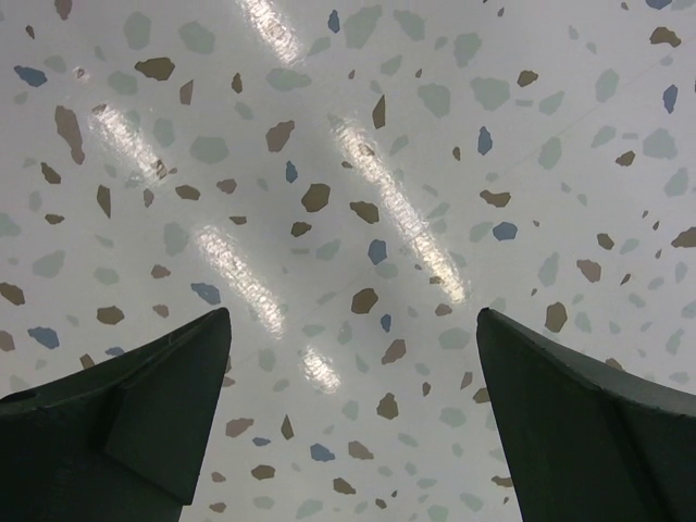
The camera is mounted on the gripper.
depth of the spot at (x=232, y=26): 229 mm
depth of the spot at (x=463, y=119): 250 mm
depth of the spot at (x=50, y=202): 242 mm
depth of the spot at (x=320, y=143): 247 mm
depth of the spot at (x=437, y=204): 261 mm
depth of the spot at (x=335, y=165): 250 mm
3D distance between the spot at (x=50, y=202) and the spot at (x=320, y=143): 158 mm
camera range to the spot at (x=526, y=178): 261 mm
